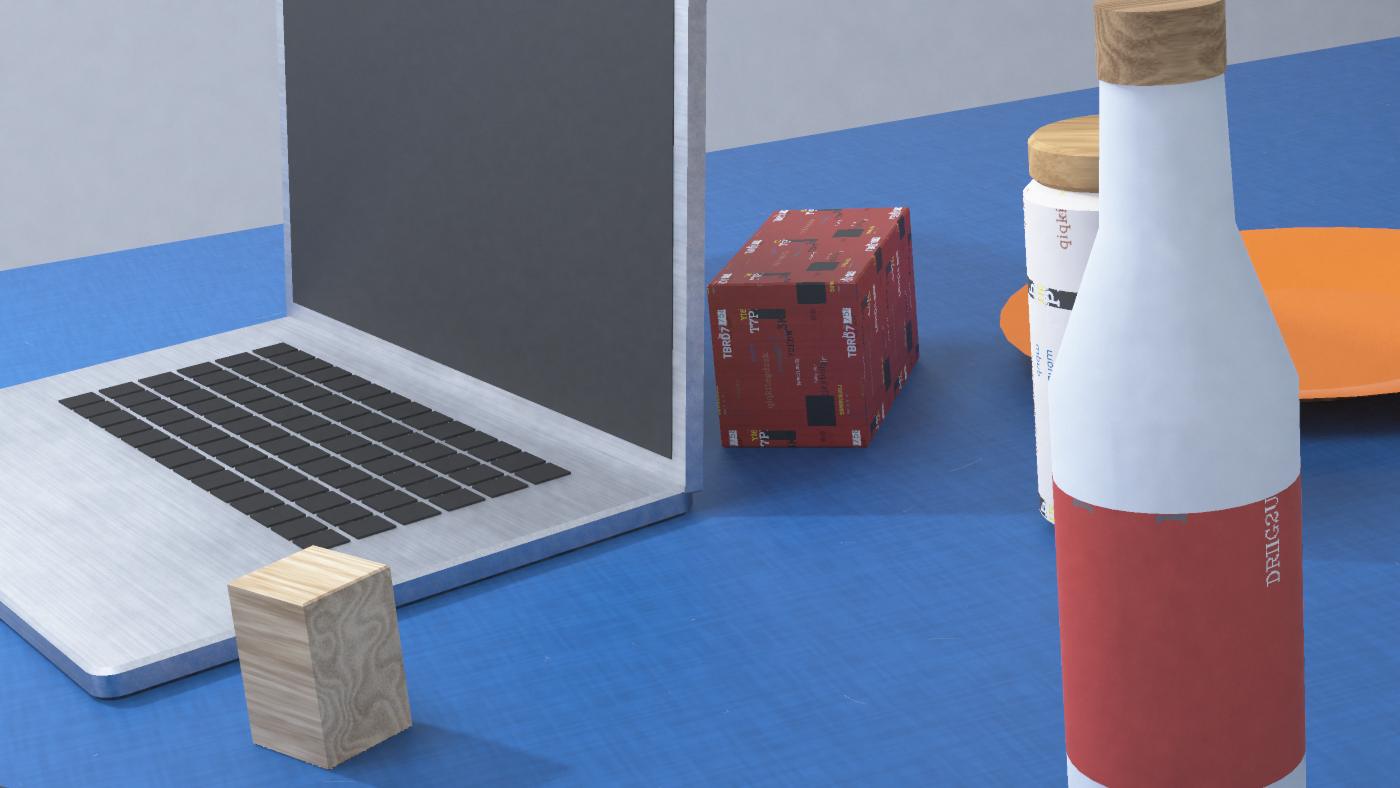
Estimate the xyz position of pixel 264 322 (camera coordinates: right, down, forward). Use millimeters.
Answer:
(-213, -35, 1204)

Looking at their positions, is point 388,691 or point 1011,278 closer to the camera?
point 388,691

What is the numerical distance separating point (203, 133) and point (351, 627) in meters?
3.016

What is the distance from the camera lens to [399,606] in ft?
2.852

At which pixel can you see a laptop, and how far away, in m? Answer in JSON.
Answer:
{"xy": [406, 341], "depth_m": 1.105}

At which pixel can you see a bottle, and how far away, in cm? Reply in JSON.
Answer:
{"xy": [1175, 444], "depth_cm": 57.3}

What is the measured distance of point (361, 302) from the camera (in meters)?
1.139

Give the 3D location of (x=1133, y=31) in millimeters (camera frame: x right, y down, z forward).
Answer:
(99, -82, 561)

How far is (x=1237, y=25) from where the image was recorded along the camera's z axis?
458.1 cm

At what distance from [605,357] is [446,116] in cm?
15.0

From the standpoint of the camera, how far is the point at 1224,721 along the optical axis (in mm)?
595

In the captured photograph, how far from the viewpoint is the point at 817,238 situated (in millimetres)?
1033

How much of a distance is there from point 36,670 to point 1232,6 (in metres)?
3.993

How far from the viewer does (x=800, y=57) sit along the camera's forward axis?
4.137 meters

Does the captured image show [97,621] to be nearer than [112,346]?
Yes

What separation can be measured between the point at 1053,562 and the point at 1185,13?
33.2cm

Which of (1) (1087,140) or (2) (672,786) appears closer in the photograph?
(2) (672,786)

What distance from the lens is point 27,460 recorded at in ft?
3.384

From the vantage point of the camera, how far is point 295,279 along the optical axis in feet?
3.926
